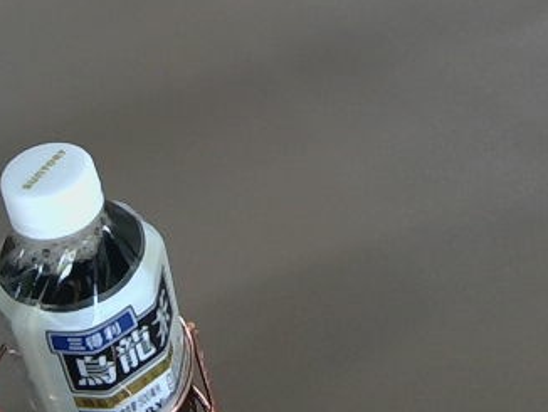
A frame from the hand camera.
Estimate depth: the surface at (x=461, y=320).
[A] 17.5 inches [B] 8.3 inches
[A] 17.5 inches

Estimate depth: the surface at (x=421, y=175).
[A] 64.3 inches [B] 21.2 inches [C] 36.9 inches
[B] 21.2 inches

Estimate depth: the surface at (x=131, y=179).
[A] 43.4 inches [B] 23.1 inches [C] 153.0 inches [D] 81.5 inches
[B] 23.1 inches

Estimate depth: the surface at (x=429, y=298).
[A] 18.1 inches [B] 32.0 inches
[A] 18.1 inches

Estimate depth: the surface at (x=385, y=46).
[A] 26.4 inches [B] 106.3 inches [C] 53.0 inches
[A] 26.4 inches

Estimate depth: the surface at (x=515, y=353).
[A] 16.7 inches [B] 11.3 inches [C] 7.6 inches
[A] 16.7 inches

